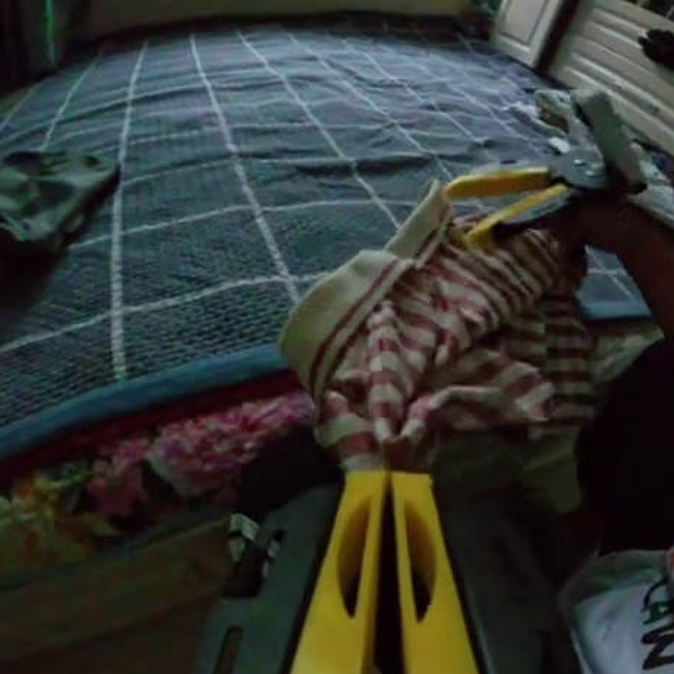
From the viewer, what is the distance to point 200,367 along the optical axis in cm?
43.5

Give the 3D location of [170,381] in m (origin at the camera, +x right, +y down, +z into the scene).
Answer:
(-0.174, 0.038, 0.417)

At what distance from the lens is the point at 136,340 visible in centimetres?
44.9

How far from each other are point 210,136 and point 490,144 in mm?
715

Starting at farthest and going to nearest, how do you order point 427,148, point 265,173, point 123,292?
point 427,148, point 265,173, point 123,292

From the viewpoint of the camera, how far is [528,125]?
1281 millimetres

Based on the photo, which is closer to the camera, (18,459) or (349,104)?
(18,459)

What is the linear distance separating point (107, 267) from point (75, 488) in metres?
0.318

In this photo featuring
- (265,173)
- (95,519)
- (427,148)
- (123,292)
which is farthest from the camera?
(427,148)

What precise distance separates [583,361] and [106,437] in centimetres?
60.8

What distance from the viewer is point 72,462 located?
356mm

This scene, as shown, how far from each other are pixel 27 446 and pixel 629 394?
798mm

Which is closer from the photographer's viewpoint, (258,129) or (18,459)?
(18,459)

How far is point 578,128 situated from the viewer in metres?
1.178

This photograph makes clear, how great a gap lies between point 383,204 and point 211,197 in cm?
28.6

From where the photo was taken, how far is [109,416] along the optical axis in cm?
38.2

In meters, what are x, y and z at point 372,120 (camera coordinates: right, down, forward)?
(0.076, -0.567, 1.033)

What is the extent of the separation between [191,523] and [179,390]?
137 millimetres

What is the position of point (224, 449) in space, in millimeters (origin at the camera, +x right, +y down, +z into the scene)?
(-112, 105, 391)

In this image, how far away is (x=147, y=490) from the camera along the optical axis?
1.188 feet

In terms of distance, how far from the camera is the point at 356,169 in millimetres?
815

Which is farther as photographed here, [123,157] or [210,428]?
[123,157]

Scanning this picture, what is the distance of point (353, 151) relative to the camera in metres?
0.872
